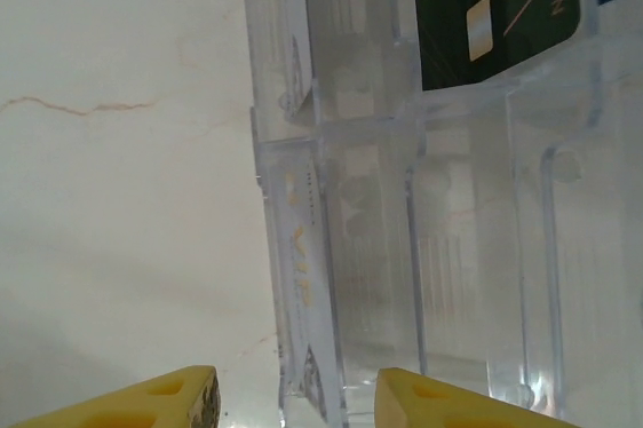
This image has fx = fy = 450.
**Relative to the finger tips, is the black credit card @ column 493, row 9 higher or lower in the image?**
Higher.

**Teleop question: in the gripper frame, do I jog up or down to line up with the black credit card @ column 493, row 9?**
Up.

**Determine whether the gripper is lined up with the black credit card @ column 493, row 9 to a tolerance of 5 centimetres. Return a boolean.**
False

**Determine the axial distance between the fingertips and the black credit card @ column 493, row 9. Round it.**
0.03 metres.

